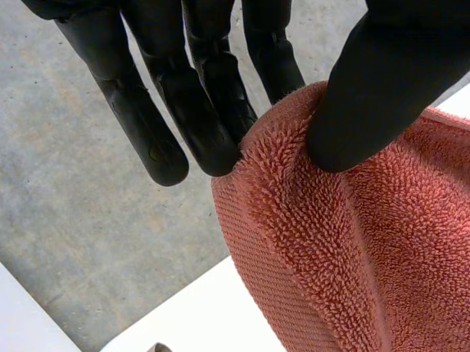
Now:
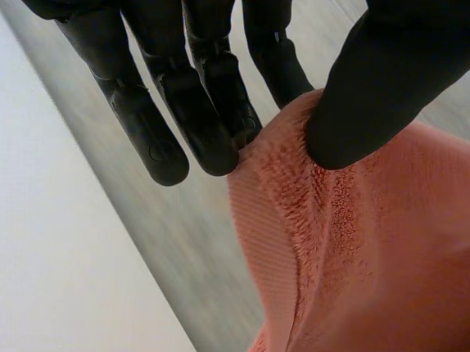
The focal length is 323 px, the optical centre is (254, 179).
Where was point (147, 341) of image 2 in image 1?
out of view
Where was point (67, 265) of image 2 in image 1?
out of view
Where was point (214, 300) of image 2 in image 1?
[31, 229]
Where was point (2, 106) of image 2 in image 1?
out of view
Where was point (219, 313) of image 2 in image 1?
[37, 240]
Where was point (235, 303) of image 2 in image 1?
[53, 230]
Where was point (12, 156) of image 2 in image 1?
out of view
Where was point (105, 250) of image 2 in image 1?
out of view
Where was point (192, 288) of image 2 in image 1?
[5, 219]
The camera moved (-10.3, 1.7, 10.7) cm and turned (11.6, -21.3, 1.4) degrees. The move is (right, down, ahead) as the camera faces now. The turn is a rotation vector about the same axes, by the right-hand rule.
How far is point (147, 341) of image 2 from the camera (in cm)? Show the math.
Match in image 1: out of view, so can't triangulate
Estimated depth ~ 48.0 cm
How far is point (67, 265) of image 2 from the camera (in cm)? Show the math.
Match in image 1: out of view, so can't triangulate
Estimated depth ~ 46.2 cm
